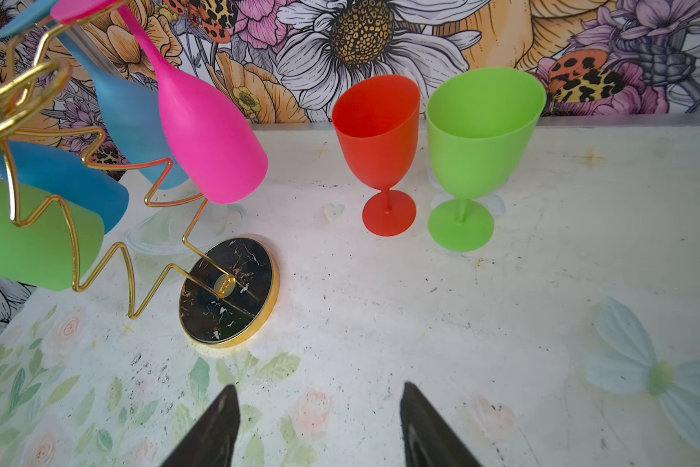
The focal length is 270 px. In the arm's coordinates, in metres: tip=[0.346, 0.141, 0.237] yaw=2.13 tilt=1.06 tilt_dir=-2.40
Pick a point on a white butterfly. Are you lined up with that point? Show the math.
White butterfly: at (632, 373)
Going straight down, the gripper lands at: (385, 418)
Gap right in the picture: about 0.217 m
Gap up in the picture: about 0.030 m
Picture right, in the arm's axes = (cos(yaw), sin(yaw)) = (cos(2.13), sin(2.13)) = (-0.531, 0.848)
Picture up, in the arm's axes = (-sin(yaw), cos(yaw)) = (-0.848, -0.531)
Move = gap right * picture right + gap up * picture up = 0.217 * (-0.531, 0.848) + 0.030 * (-0.848, -0.531) = (-0.141, 0.168) m
New position = tip + move = (0.346, 0.141) + (-0.141, 0.168) = (0.205, 0.309) m
Length of the move = sqrt((-0.141)^2 + 0.168^2) = 0.219 m
Lined up (within 0.02 m)? 0.219 >= 0.02, so no
